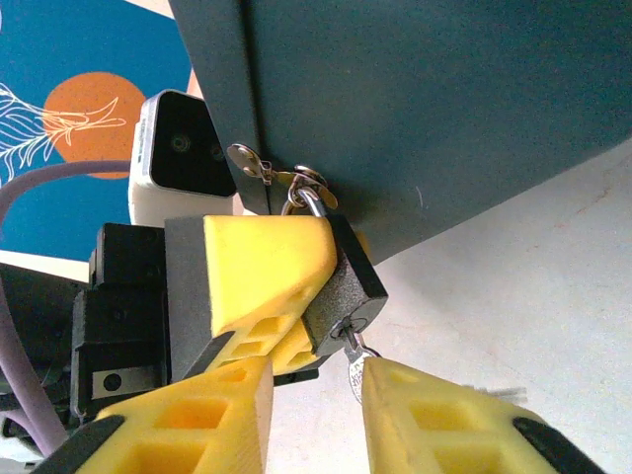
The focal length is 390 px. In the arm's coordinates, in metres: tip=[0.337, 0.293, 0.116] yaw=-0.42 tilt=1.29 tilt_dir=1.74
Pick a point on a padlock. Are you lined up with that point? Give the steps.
Padlock: pixel (348, 286)
Where the gripper would land, going straight down: (581, 393)
Gap right in the picture ≈ 0.007 m (measured parallel to the ground, though from here the point appears left of the landing spot)
Gap up in the picture ≈ 0.021 m
Picture right, in the arm's axes = (cos(yaw), sin(yaw)) = (cos(-0.42), sin(-0.42)) = (0.913, -0.408)
Picture up, in the arm's axes = (-sin(yaw), cos(yaw)) = (0.408, 0.913)
Move = gap right × picture right + gap up × picture up = 0.007 × (0.913, -0.408) + 0.021 × (0.408, 0.913) = (0.015, 0.016) m
Target = tip + move = (0.337, 0.293) + (0.015, 0.016) = (0.352, 0.309) m
Distance to move = √(0.015² + 0.016²) = 0.022 m
Lined up (within 0.02 m)? 0.022 ≥ 0.02, so no
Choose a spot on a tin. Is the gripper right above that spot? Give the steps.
Tin: pixel (425, 99)
Where the gripper would land, going straight down: (581, 393)
Gap right in the picture ≈ 0.049 m (measured parallel to the ground, though from here the point appears left of the landing spot)
Gap up in the picture ≈ 0.044 m
Picture right, in the arm's axes = (cos(yaw), sin(yaw)) = (cos(-0.42), sin(-0.42)) = (0.913, -0.408)
Picture up, in the arm's axes = (-sin(yaw), cos(yaw)) = (0.408, 0.913)
Move = gap right × picture right + gap up × picture up = 0.049 × (0.913, -0.408) + 0.044 × (0.408, 0.913) = (0.063, 0.020) m
Target = tip + move = (0.337, 0.293) + (0.063, 0.020) = (0.400, 0.313) m
Distance to move = √(0.063² + 0.020²) = 0.066 m
Lined up (within 0.02 m)? 0.066 ≥ 0.02, so no
